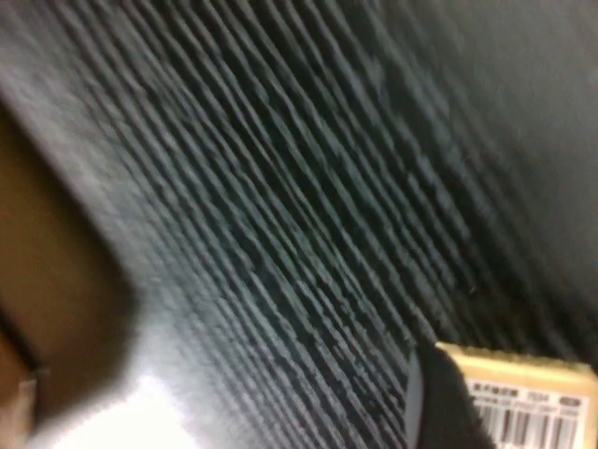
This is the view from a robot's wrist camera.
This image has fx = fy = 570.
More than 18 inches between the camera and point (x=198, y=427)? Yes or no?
No
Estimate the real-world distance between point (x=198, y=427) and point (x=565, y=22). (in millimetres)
164 millimetres
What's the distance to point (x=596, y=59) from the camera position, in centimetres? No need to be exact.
16 centimetres
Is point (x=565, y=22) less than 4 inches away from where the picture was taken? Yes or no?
No
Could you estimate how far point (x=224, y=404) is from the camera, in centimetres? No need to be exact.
19 centimetres
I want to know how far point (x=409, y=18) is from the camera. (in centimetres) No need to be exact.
16 centimetres
